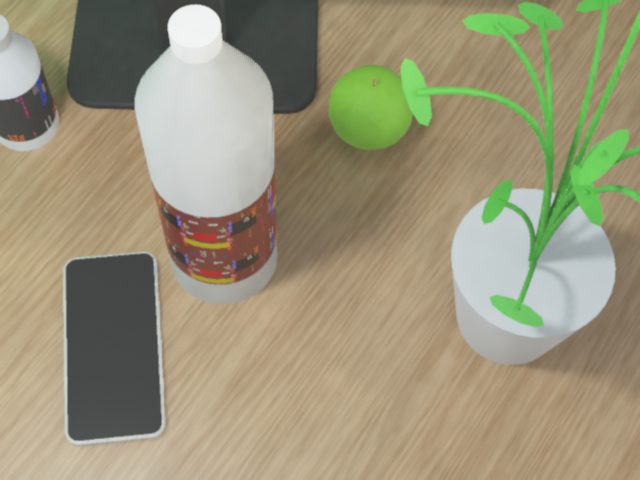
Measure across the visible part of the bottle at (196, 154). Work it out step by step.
True size ≈ 8.4 cm
Opposite edges: (146, 156), (273, 152)
Size in the image = sqrt((273 - 146)^2 + (156 - 152)^2) = 127 px
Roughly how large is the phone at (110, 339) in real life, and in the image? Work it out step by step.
True size ≈ 15.5 cm
Opposite edges: (106, 255), (116, 442)
Size in the image = sqrt((116 - 106)^2 + (442 - 255)^2) = 187 px
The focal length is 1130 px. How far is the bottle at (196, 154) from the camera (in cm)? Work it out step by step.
Distance = focal length * true size / size in the image = 1130 * 8.4 / 127 = 74.7 cm
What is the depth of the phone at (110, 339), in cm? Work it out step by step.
Distance = focal length * true size / size in the image = 1130 * 15.5 / 187 = 93.7 cm
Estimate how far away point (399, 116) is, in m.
0.93
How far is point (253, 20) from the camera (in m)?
1.02
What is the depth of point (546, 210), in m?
0.74
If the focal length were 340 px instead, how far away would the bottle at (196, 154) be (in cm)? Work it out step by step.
Distance = focal length * true size / size in the image = 340 * 8.4 / 127 = 22.5 cm
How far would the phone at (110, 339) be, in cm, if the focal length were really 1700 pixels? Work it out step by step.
Distance = focal length * true size / size in the image = 1700 * 15.5 / 187 = 140.9 cm
